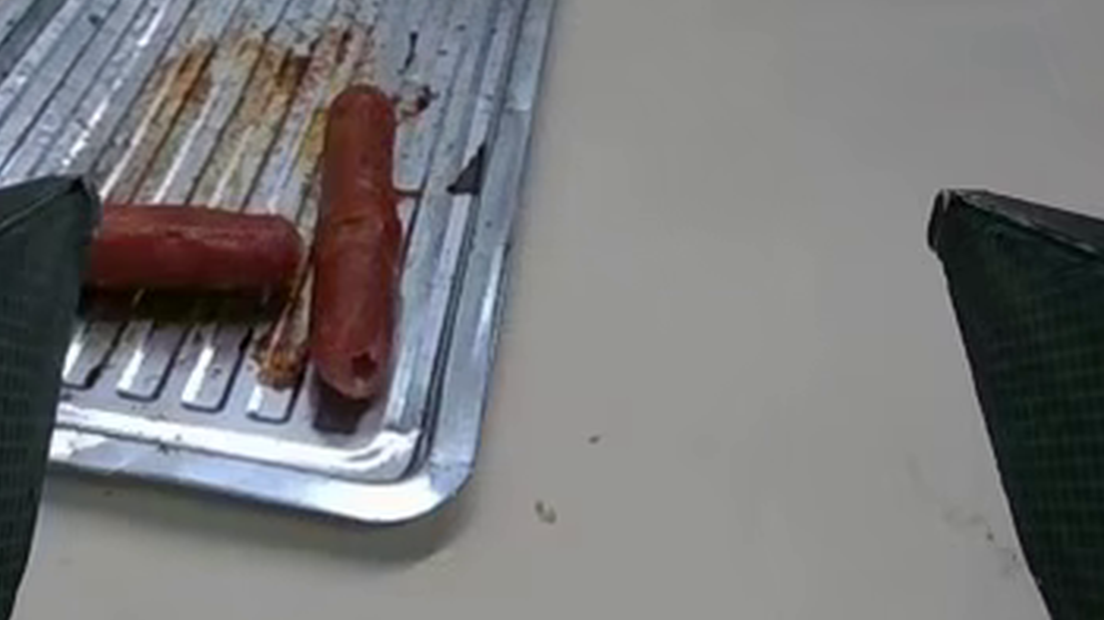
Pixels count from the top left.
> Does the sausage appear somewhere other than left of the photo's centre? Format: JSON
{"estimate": "no"}
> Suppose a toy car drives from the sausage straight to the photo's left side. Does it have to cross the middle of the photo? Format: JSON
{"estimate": "no"}
